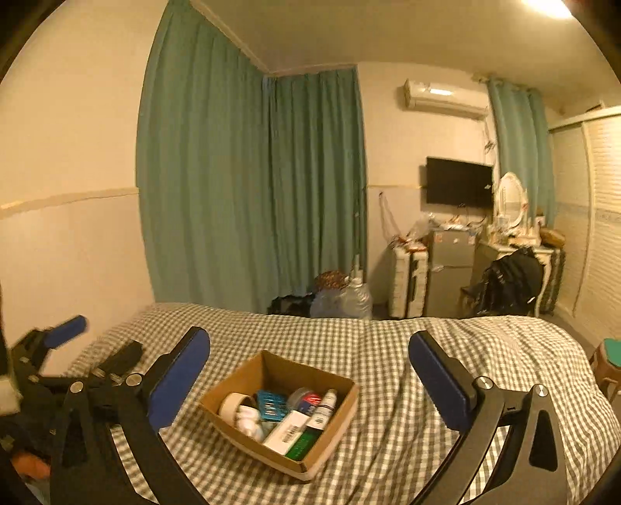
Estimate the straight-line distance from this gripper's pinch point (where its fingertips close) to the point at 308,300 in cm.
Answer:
225.3

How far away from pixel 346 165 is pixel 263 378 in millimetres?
2025

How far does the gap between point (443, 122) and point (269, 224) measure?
1.981m

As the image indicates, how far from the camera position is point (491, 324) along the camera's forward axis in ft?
1.761

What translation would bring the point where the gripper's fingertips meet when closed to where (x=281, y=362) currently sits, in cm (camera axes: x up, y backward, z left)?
(-16.7, -31.7, 5.5)

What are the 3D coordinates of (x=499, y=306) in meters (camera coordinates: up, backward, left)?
(-0.253, -0.997, -1.047)

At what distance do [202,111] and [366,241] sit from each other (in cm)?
174.0

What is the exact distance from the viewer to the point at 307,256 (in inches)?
94.83

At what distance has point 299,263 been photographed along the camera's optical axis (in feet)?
7.952

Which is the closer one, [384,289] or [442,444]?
[442,444]

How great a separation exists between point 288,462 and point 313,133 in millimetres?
2374

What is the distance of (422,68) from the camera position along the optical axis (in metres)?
1.620

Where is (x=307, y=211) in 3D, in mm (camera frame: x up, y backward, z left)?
(473, -2318, 16)

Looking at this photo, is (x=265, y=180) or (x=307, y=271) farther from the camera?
(x=307, y=271)

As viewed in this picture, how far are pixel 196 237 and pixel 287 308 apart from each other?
1.241 meters

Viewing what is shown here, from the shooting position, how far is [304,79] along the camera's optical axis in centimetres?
194.2

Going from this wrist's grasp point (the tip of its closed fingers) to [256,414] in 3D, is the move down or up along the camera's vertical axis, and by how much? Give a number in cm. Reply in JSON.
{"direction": "down", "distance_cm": 23.7}

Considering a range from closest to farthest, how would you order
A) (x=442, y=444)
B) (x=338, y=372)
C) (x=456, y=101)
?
(x=442, y=444) < (x=338, y=372) < (x=456, y=101)

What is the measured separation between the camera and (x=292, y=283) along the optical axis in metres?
2.479

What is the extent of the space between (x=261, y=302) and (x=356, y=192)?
1.324 m

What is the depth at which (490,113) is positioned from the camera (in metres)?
1.544

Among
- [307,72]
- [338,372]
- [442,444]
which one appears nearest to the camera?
[442,444]

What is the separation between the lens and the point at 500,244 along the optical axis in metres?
1.595

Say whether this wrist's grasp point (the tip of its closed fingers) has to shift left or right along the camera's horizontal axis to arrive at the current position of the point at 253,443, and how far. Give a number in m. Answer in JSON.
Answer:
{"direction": "left", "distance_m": 0.082}

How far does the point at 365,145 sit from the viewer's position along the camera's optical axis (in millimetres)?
1992

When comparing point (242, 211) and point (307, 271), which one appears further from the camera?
point (307, 271)

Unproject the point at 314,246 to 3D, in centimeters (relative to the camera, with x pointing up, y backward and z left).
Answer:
(14.0, -235.9, -5.3)
